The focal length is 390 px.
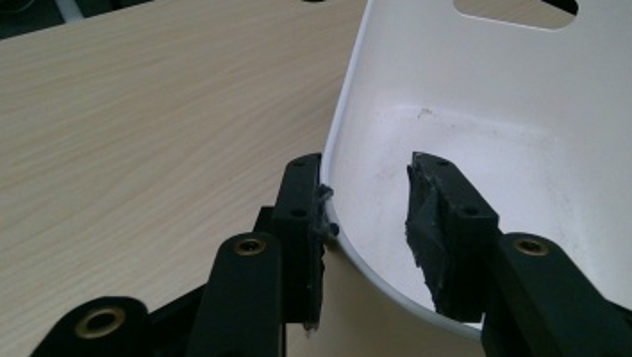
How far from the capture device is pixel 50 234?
249 mm

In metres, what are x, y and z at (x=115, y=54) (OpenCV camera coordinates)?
(-0.194, -0.121, 0.381)

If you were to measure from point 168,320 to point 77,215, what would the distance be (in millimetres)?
231

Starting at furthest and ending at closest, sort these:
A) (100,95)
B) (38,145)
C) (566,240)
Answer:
(100,95), (38,145), (566,240)

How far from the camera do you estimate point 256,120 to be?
325 mm

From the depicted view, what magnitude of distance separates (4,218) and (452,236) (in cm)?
28.8

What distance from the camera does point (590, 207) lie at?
0.26 metres

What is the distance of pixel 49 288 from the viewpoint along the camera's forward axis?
22.7 centimetres

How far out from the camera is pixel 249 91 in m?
0.35

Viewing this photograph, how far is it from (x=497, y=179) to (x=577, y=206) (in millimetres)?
57

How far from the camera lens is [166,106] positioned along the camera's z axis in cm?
33.2

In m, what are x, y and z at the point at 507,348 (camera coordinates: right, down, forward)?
(0.034, 0.030, 0.068)

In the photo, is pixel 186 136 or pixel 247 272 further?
pixel 186 136

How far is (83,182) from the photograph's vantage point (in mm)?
277

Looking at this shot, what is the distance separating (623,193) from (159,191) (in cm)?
31.3

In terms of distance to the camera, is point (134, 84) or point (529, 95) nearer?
point (529, 95)

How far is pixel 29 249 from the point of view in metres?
0.24

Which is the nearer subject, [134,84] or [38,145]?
[38,145]

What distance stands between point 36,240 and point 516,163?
1.091 ft

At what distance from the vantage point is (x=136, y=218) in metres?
0.26

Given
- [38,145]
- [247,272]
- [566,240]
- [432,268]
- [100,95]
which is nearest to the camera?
[247,272]

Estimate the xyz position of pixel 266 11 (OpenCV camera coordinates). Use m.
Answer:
(-0.057, -0.195, 0.449)

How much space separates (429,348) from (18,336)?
223 mm
